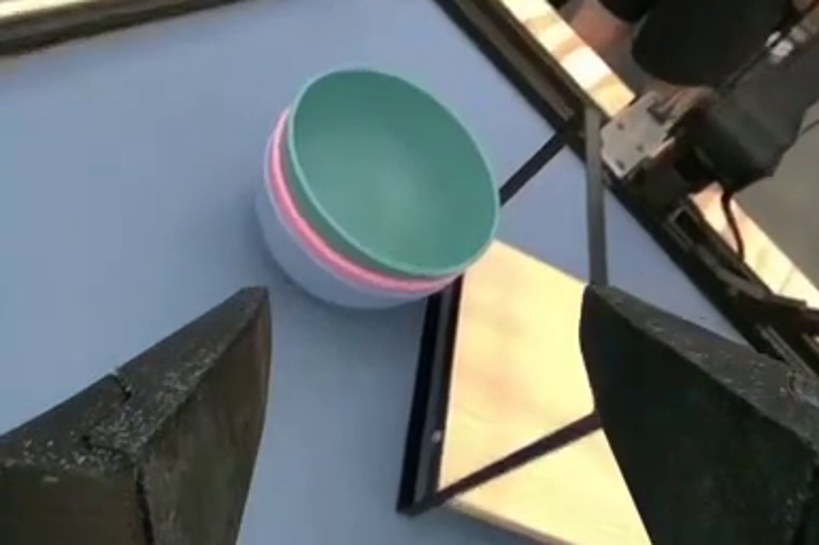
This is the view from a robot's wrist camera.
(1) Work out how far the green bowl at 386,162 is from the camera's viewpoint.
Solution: 481 millimeters
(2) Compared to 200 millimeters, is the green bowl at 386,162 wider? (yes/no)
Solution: no
